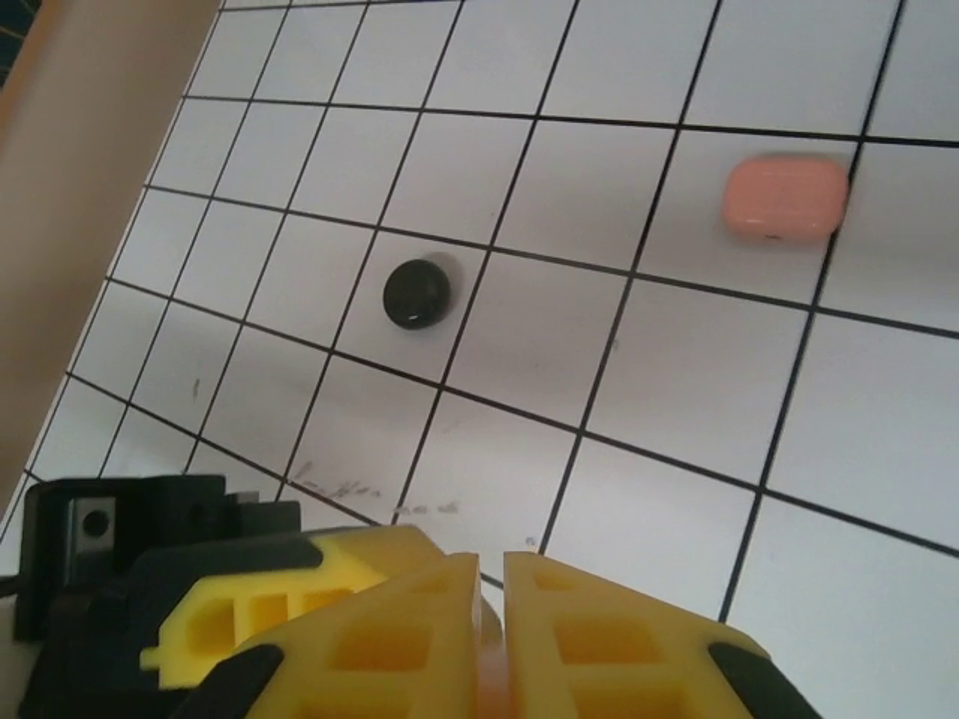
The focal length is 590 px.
Operator: Is the coral-salmon case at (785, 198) leftward or rightward of the gripper?
a. right b. left
Robot: a
Operator: So how far away from us is the coral-salmon case in this picture?
a. 68.5 cm b. 31.3 cm c. 150.2 cm
Robot: b
Operator: in gripper-cam coordinates, is the coral-salmon case an up move or a down move?
a. up b. down
Robot: a
